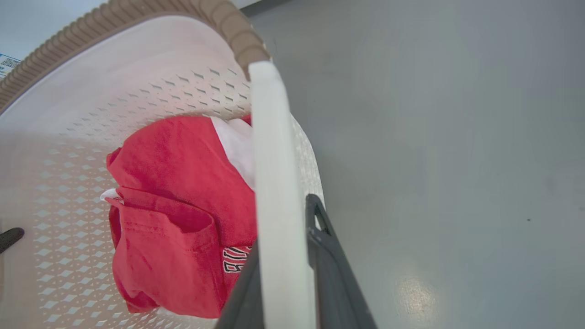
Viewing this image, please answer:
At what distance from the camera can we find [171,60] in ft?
0.400

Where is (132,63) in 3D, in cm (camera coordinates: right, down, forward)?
(-8.9, -5.6, 12.2)

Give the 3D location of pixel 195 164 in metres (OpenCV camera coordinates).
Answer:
(-0.073, 0.000, 0.168)

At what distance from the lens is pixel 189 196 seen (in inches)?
6.65

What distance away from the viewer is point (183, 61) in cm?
12.2

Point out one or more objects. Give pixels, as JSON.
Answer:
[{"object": "handle", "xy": [274, 182]}, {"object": "blue label", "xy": [6, 64]}]

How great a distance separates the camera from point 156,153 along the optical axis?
0.179m

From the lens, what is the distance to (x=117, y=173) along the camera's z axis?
0.612ft

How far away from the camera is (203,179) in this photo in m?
0.166

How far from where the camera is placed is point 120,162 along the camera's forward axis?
7.32 inches

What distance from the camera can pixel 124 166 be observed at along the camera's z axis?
0.185 metres
